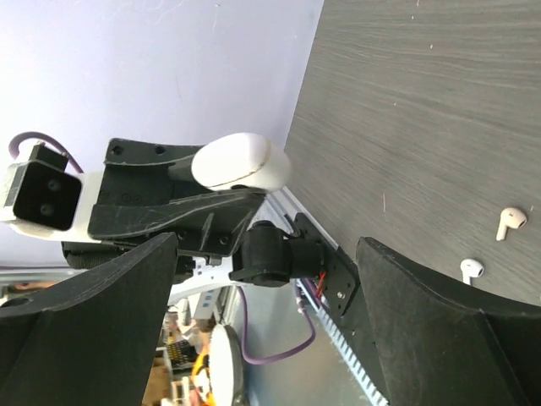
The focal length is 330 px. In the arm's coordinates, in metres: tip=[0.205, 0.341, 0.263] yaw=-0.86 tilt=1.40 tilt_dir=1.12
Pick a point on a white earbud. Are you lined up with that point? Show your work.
White earbud: pixel (513, 219)
Spot straight below the gripper: right of the picture
Error right in the picture ≈ -0.023 m
Error up in the picture ≈ 0.037 m
Picture right, in the arm's axes = (cos(yaw), sin(yaw)) = (cos(-0.86), sin(-0.86)) = (0.652, -0.758)
Picture up, in the arm's axes = (-sin(yaw), cos(yaw)) = (0.758, 0.652)
Move = error right · picture right + error up · picture up = -0.023 · (0.652, -0.758) + 0.037 · (0.758, 0.652) = (0.013, 0.042) m
Goal = tip + move = (0.205, 0.341) + (0.013, 0.042) = (0.218, 0.383) m
Length of the move = √(0.013² + 0.042²) = 0.044 m
Lined up (within 0.02 m)? 0.044 ≥ 0.02, so no
